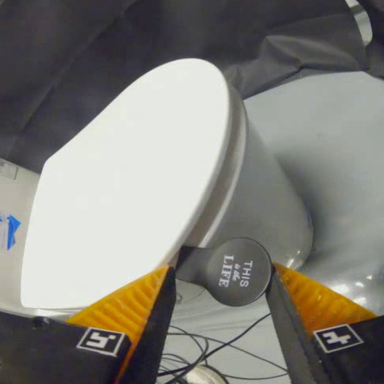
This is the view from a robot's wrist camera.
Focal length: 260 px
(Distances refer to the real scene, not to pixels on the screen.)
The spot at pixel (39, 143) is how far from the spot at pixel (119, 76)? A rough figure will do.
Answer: 53 cm
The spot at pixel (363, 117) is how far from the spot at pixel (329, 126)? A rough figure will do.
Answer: 11 cm
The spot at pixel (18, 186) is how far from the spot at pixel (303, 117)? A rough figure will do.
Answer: 82 cm
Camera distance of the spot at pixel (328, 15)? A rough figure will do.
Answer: 58 cm
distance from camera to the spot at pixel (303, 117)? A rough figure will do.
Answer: 69 cm
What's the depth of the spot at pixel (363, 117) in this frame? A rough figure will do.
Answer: 55 cm
